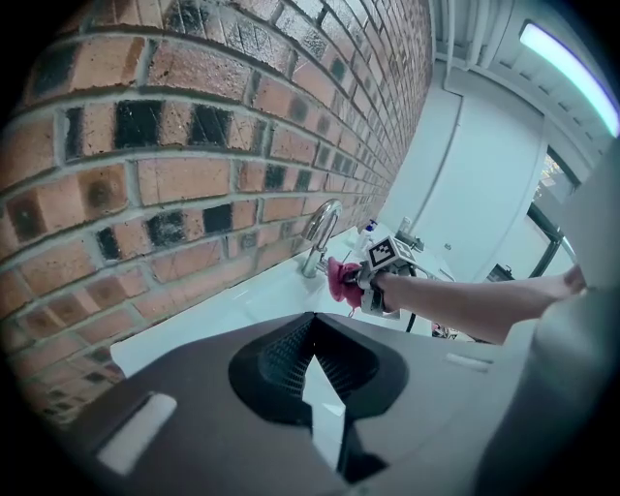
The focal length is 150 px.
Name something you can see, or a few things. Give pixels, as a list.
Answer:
- faucet (320, 228)

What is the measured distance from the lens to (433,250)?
1.281 metres

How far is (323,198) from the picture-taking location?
39.6cm

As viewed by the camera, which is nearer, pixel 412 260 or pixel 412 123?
pixel 412 260

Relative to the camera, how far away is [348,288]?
342 mm

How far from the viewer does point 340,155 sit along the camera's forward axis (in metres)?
0.342

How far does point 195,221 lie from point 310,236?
0.582 feet

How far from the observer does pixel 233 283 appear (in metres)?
0.286

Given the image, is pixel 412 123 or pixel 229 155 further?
pixel 412 123

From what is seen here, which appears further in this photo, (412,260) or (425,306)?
(412,260)

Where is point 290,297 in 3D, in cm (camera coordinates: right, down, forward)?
(-5.6, 13.5, 36.3)

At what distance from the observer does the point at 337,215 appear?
0.338 meters

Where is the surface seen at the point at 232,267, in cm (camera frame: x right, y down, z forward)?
(-15.4, 4.3, 26.0)

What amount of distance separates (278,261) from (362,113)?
46.8cm

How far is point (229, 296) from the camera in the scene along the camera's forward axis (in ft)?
0.896

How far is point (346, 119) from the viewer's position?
27.4 cm

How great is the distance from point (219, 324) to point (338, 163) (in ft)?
1.526

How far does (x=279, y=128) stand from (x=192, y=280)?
0.903 ft
